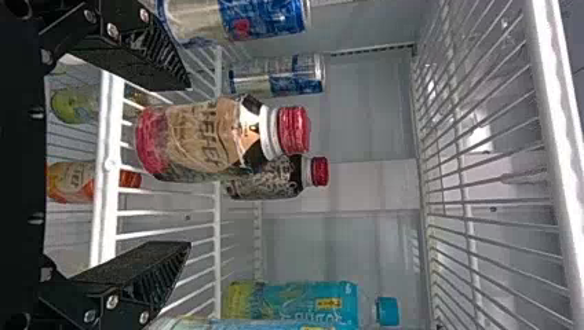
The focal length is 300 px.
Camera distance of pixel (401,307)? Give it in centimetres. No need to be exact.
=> 48 centimetres
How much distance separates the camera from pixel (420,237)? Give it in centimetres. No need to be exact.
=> 49 centimetres
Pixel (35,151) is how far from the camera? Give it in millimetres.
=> 79 millimetres
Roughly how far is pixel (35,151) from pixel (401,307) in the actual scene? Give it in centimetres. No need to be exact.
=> 52 centimetres
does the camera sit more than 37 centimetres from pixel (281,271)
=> Yes
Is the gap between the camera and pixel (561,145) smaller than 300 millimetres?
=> Yes
